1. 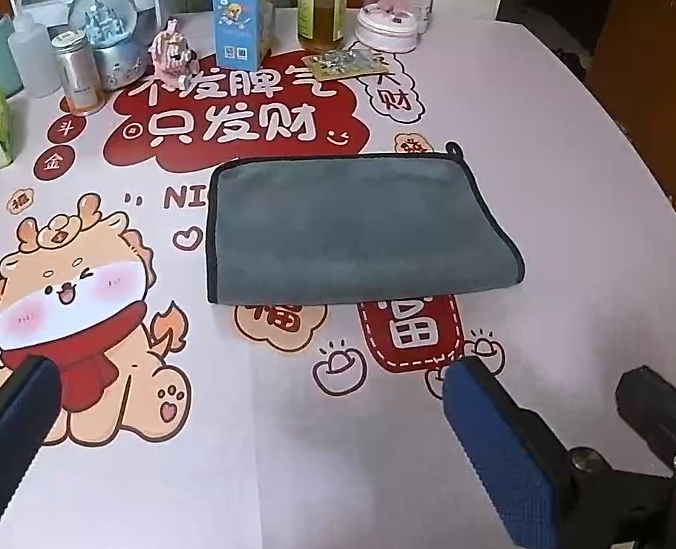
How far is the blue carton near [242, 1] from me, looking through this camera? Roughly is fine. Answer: 51 cm.
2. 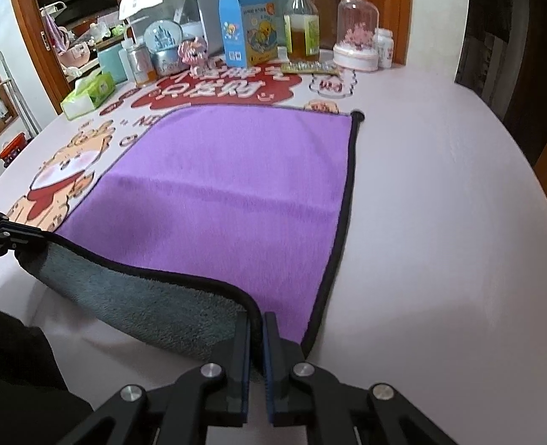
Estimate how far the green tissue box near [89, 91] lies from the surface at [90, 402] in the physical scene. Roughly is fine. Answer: 62 cm.
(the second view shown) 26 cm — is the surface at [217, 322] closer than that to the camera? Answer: Yes.
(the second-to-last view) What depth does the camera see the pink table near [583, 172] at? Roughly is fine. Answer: 56 cm.
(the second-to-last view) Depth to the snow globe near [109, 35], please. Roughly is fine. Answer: 50 cm.
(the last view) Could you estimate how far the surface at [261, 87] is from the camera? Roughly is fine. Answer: 41 cm.
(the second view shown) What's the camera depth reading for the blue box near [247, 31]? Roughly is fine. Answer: 43 cm.
